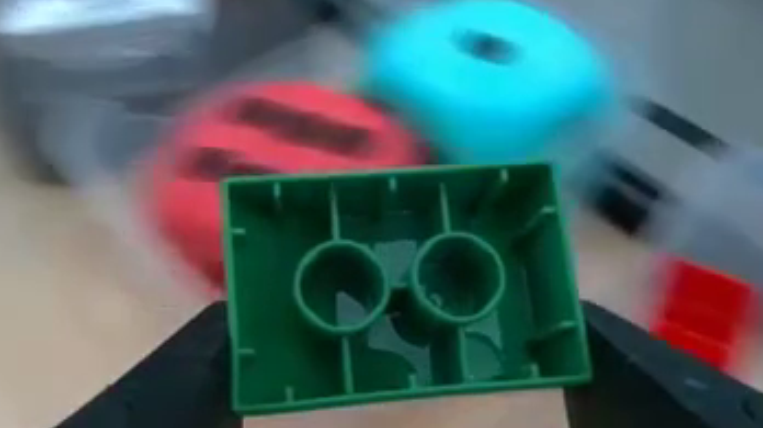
Ignore everything else; how wide is the green studded plastic brick?
a. 3.0 centimeters
b. 1.9 centimeters
Answer: a
What's the physical length of the green studded plastic brick?
a. 6.9 centimeters
b. 4.6 centimeters
Answer: b
